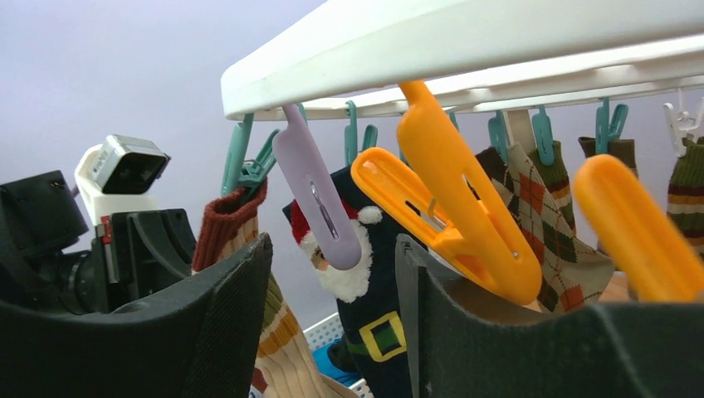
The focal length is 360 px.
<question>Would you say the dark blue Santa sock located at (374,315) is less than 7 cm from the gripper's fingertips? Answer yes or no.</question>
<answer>No.</answer>
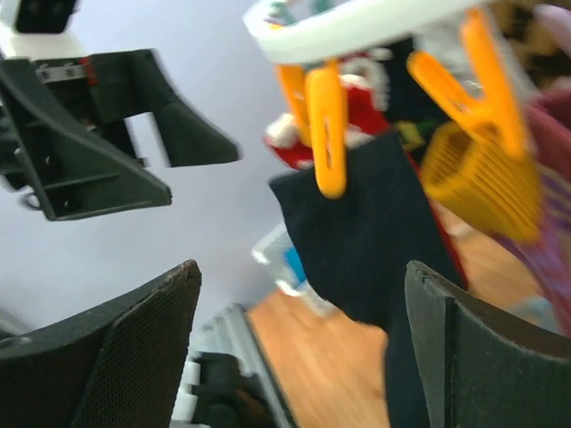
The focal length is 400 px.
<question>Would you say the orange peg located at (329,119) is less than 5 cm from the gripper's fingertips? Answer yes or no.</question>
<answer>No.</answer>
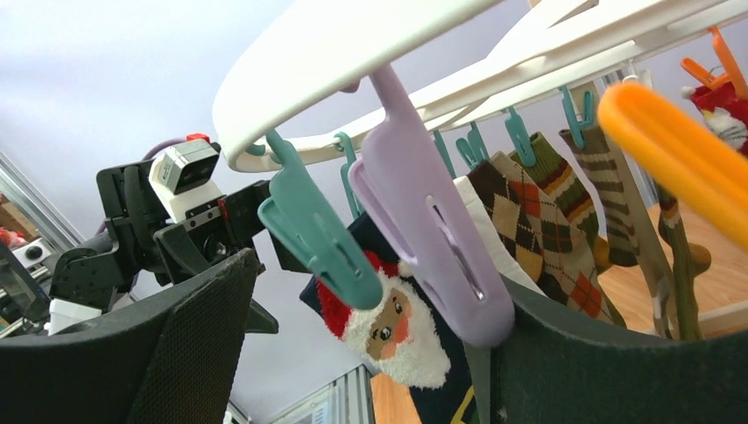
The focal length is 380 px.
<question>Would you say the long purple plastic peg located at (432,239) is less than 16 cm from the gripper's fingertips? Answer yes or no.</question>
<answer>Yes.</answer>
